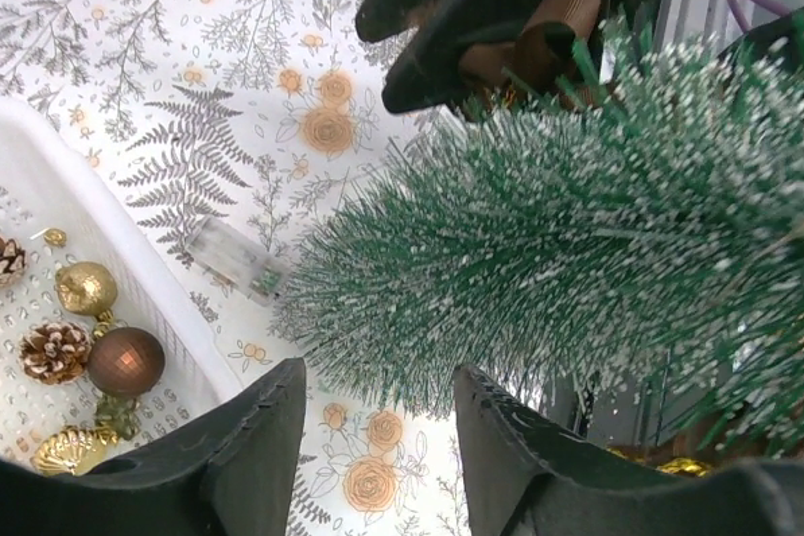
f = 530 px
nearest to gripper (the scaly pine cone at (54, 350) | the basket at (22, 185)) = The scaly pine cone
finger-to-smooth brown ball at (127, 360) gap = 25.1 cm
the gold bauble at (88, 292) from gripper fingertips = 28.5 cm
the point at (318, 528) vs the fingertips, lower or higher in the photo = Lower
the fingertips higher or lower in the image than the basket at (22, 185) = Lower
